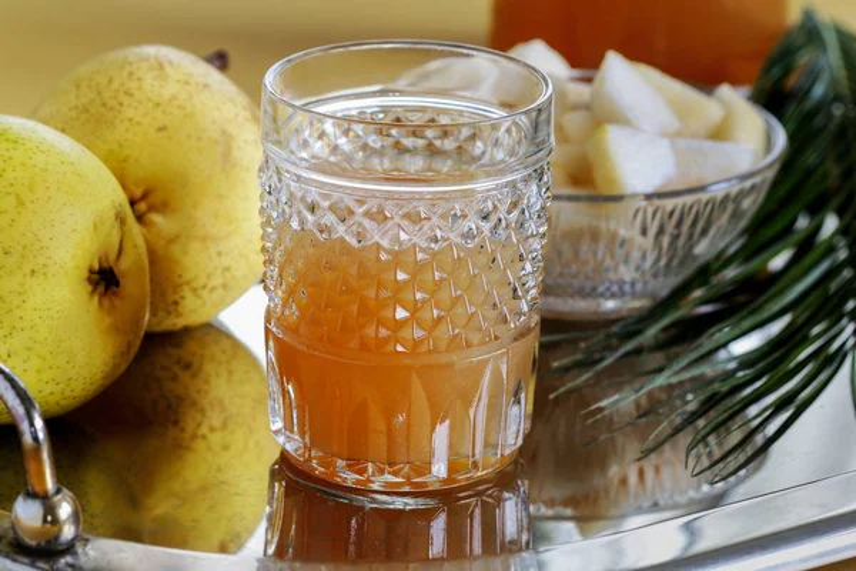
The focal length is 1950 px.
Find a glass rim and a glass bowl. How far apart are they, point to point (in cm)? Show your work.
Glass rim: at (405, 44), depth ≈ 50.5 cm
Glass bowl: at (646, 239), depth ≈ 55.7 cm
Gap across the image ≈ 8.4 cm
Depth gap = 55.7 - 50.5 = 5.2 cm
Total distance = sqrt(gap across the image^2 + depth gap^2) = sqrt(8.4^2 + 5.2^2) = 9.9 cm
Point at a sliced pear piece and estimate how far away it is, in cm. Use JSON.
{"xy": [685, 103], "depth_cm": 58.5}
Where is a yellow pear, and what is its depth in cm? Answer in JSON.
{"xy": [174, 169], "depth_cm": 53.8}
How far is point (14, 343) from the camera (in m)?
0.479
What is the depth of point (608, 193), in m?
0.549
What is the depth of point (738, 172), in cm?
56.9
